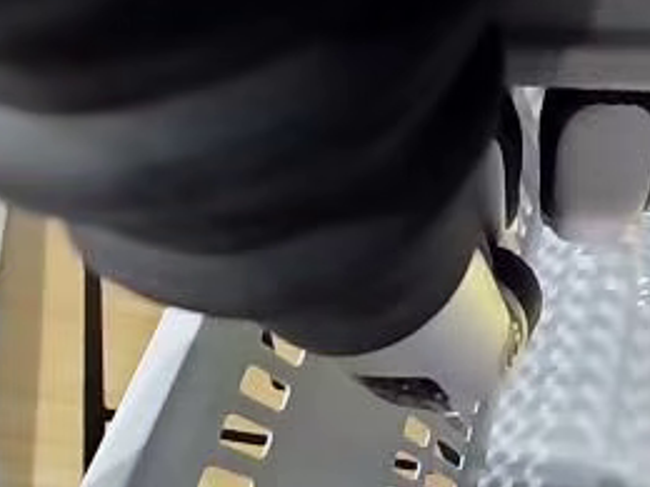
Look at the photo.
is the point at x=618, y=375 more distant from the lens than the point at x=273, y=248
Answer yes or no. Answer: Yes
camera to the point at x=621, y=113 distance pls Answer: 3.0 inches
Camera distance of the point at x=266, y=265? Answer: 2.6 inches
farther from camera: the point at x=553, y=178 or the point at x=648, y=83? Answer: The point at x=553, y=178
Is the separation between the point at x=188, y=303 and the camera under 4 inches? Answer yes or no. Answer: Yes
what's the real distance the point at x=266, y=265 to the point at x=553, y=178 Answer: 1.6 inches
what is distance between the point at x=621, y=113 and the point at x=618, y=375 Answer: 11.0 inches
